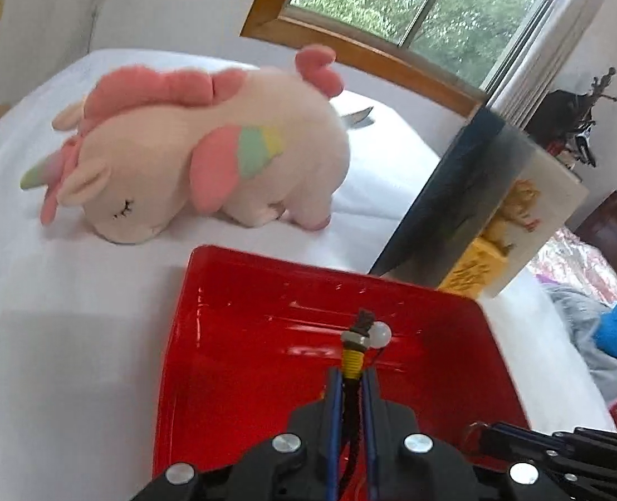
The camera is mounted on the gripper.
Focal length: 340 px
(1) Tell me whether the spot at (398, 111) is closer to the camera than the spot at (445, 378).
Solution: No.
(2) The spot at (514, 111) and the spot at (554, 471): which one is nearer to the camera?
Solution: spot at (554, 471)
(3) Which one is less deep in the scene, the spot at (507, 238) or the spot at (267, 432)?
Solution: spot at (267, 432)
(4) In this image, is the spot at (186, 409) over 100 millimeters away from the camera?
Solution: Yes.
